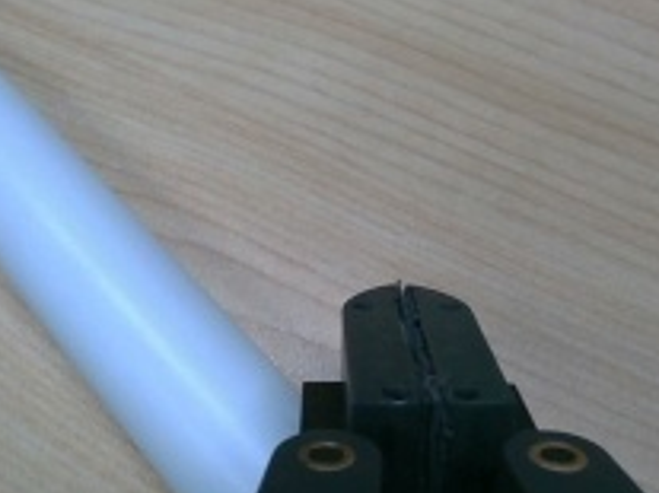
Question: Is the distance from the camera to point (600, 469) smaller than the distance from the camera to point (167, 103)?
Answer: Yep

Question: Work out how much farther point (552, 233) lies from the camera than point (425, 357) does. Measure in centimeters.
Answer: 5.2 centimetres

Question: dist point (552, 233) to point (425, 357) (centimeters)?
Answer: 6.3 centimetres

Question: closest to cam between point (498, 326) and point (444, 402)?
Answer: Point (444, 402)

Question: What's the distance between point (167, 103) and point (326, 303) (centimeters)?
Answer: 6.1 centimetres

